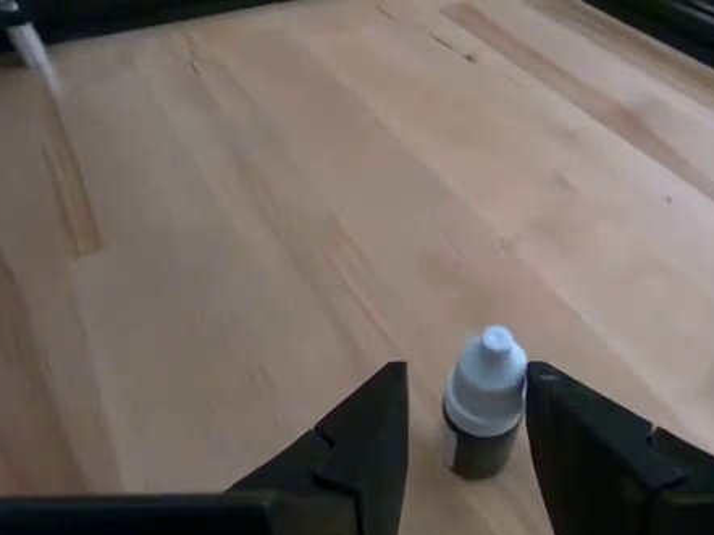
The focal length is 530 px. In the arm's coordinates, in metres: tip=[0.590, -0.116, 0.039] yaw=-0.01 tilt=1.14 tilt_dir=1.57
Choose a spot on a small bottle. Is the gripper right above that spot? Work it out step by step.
Small bottle: pixel (483, 403)
Where the gripper would land: (471, 381)
Error right in the image ≈ 0.002 m
Error up in the image ≈ -0.004 m
Image right, in the arm's axes = (cos(yaw), sin(yaw)) = (cos(-0.01), sin(-0.01)) = (1.000, -0.010)
Image up, in the arm's axes = (-sin(yaw), cos(yaw)) = (0.010, 1.000)
Move = error right * image right + error up * image up = 0.002 * (1.000, -0.010) + (-0.004) * (0.010, 1.000) = (0.002, -0.004) m
New position = tip + move = (0.590, -0.116) + (0.002, -0.004) = (0.592, -0.120) m
Distance to move = sqrt(0.002^2 + (-0.004)^2) = 0.004 m
Lined up (within 0.02 m)? 0.004 < 0.02, so yes
